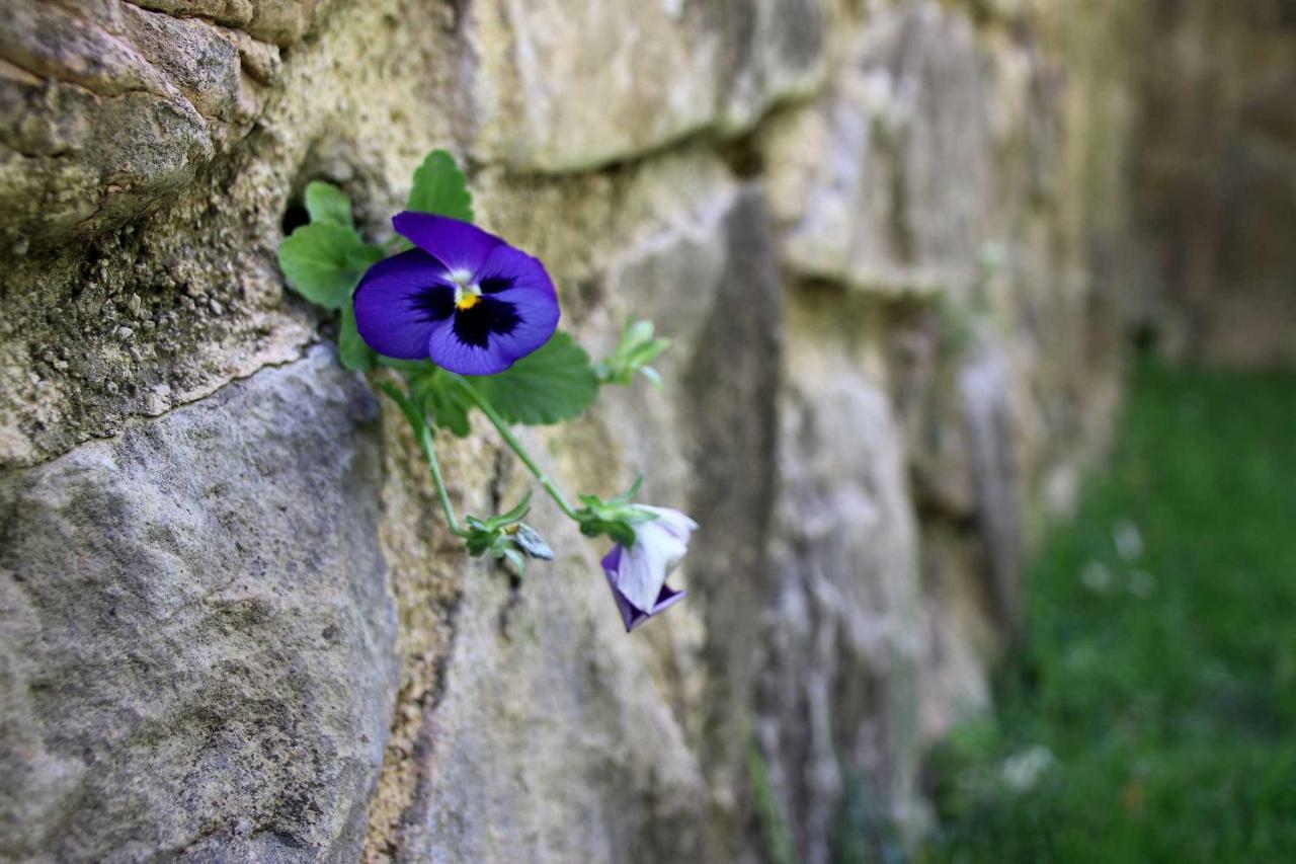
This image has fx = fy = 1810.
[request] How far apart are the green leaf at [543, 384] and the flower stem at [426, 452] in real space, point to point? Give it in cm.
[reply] Approximately 4.1 centimetres.
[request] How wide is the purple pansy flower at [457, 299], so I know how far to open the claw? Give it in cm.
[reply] roughly 5.1 centimetres
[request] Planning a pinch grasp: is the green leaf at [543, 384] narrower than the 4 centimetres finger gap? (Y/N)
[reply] Y
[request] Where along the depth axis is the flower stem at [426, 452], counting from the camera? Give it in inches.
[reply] 18.9 inches from the camera.
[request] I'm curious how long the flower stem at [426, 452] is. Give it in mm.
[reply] around 45 millimetres
